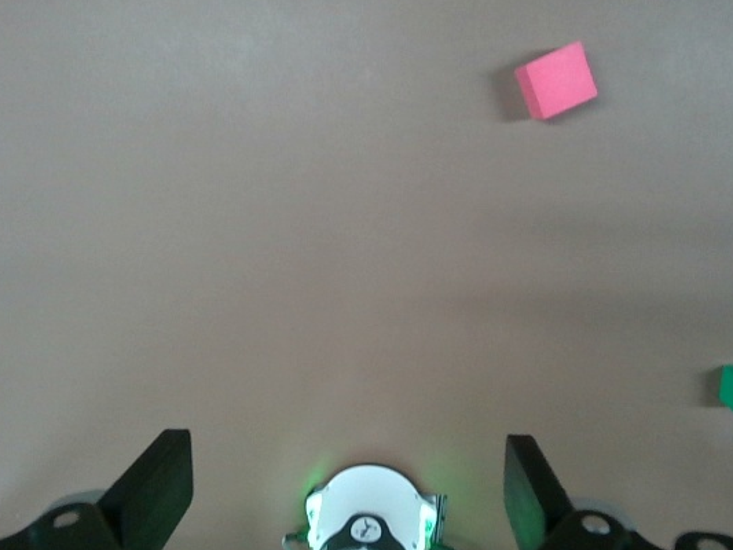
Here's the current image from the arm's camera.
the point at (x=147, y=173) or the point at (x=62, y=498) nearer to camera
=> The point at (x=147, y=173)
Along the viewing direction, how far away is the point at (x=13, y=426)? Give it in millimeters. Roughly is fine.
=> About 797 mm
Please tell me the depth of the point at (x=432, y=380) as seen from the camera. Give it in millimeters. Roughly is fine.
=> About 718 mm
